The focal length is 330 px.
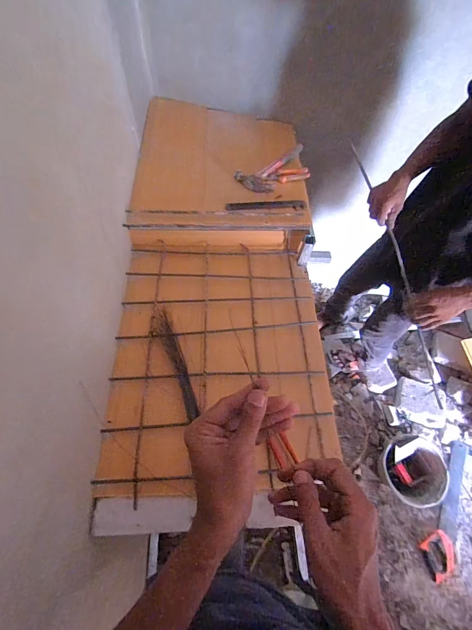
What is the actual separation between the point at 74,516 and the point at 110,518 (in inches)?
3.65

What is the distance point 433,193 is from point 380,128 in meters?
0.529

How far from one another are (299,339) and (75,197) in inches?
24.02

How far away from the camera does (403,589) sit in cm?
126.4

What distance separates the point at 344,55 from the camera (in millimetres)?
1136

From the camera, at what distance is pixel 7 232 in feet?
1.365

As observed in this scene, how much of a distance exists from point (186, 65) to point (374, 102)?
28.29 inches

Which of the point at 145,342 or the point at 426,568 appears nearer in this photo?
the point at 145,342

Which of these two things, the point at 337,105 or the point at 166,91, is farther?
the point at 166,91

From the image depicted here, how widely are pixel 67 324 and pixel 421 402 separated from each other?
1566mm

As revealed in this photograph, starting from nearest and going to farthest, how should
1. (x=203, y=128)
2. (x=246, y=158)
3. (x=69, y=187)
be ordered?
(x=69, y=187) < (x=246, y=158) < (x=203, y=128)

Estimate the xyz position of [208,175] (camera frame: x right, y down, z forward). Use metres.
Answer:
(-0.088, -0.454, 1.088)

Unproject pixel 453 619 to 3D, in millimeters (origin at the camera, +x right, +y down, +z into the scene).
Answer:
(815, 1139, 1250)

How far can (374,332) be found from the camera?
1.220m

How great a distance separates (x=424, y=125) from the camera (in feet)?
3.752

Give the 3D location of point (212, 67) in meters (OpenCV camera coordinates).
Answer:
(-0.088, -0.928, 1.254)

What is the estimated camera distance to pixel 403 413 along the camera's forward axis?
1584mm

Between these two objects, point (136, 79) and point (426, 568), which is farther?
point (426, 568)

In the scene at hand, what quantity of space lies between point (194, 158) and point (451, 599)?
189.0 centimetres

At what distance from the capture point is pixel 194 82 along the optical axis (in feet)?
4.333

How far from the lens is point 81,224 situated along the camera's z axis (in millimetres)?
659

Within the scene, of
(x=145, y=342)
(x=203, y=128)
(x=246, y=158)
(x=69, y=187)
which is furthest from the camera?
(x=203, y=128)

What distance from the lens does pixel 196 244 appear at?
1.052m
